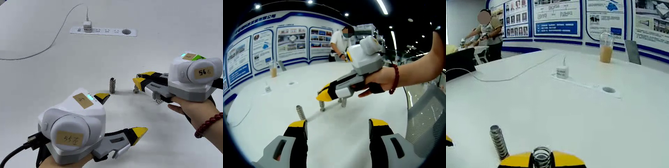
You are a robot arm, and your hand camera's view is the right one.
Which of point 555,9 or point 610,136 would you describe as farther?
point 555,9

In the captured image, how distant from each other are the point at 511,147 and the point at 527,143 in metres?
0.026

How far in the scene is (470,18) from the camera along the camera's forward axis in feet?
11.404

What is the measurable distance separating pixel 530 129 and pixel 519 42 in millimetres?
3372

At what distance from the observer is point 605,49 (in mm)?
705

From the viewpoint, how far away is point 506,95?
342 millimetres

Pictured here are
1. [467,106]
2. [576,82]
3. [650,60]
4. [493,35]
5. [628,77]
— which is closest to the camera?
[467,106]

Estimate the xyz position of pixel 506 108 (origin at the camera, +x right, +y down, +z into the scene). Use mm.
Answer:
(-116, 55, 283)

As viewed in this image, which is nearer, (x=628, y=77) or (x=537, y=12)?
(x=628, y=77)

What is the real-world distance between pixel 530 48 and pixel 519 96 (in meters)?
2.920

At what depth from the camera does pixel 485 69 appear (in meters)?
0.593

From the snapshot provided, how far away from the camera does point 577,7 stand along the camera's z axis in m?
2.024

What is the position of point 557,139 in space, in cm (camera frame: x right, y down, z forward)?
(0.2, 9.0, 20.2)

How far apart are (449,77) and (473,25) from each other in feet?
14.737

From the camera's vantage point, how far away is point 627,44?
3.016ft

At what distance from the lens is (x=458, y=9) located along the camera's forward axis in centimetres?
300.3

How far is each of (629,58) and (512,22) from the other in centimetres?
318.4

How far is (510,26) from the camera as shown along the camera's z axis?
3.225 metres

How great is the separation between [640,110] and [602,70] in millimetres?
335

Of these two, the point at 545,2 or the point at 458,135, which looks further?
the point at 545,2

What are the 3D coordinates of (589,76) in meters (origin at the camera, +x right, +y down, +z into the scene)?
(0.125, -0.028, 0.498)

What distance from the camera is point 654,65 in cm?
157.9

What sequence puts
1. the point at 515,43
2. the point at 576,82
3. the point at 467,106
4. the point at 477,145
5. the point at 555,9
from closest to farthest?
the point at 477,145
the point at 467,106
the point at 576,82
the point at 555,9
the point at 515,43
